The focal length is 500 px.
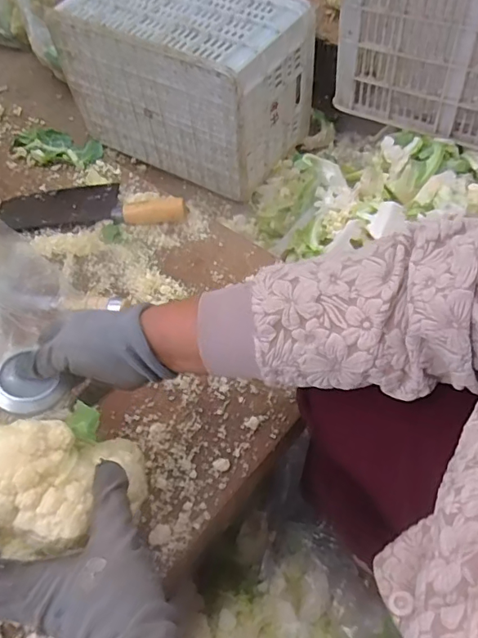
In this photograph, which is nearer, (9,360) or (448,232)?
(448,232)

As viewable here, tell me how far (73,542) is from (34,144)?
0.631 m

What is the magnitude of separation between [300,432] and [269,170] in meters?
0.672

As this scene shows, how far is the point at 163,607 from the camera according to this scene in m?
0.313

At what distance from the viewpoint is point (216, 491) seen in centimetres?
46.6

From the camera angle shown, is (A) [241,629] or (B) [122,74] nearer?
(A) [241,629]

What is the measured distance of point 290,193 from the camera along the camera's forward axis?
109.2cm

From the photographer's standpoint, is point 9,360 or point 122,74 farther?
point 122,74

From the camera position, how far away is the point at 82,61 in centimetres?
103.0

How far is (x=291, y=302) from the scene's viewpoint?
13.60 inches

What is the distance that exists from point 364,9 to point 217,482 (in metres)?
0.668

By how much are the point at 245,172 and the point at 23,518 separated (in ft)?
2.789

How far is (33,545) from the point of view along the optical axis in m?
0.339

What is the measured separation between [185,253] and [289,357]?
1.098 feet

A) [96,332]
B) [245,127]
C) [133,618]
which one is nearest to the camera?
[133,618]

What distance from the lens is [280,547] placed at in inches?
24.16

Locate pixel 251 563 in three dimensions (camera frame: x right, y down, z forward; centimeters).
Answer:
(1.5, 29.0, 60.8)

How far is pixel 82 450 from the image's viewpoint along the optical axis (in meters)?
0.377

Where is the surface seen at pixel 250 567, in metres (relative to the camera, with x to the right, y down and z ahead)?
(0.014, 0.293, 0.607)

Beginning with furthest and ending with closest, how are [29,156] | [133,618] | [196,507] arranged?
[29,156] > [196,507] > [133,618]

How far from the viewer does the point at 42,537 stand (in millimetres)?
333

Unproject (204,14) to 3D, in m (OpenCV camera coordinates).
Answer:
(-0.065, -0.582, 0.946)

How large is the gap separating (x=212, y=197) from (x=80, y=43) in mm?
400
